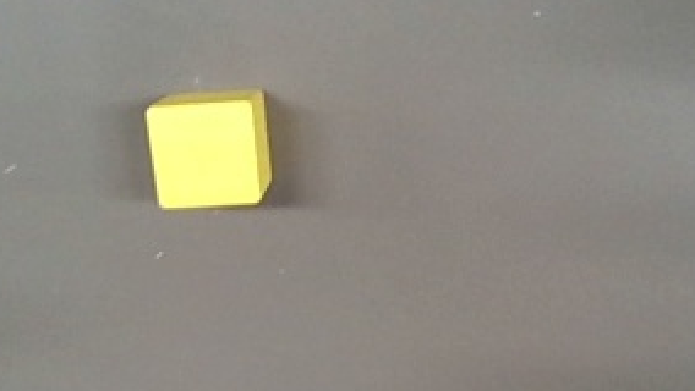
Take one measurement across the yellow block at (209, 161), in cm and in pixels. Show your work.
True span ≈ 5.4 cm
Edges: (206, 92), (212, 207)
Apparent span = √((212 - 206)² + (207 - 92)²) = 115 px
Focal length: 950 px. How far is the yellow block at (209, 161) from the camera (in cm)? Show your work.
Depth = focal length × true span / apparent span = 950 × 5.4 / 115 = 44.6 cm
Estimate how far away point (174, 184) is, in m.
0.453
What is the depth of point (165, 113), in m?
0.444
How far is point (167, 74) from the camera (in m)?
0.483
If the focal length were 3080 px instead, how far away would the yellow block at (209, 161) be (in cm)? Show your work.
Depth = focal length × true span / apparent span = 3080 × 5.4 / 115 = 144.6 cm
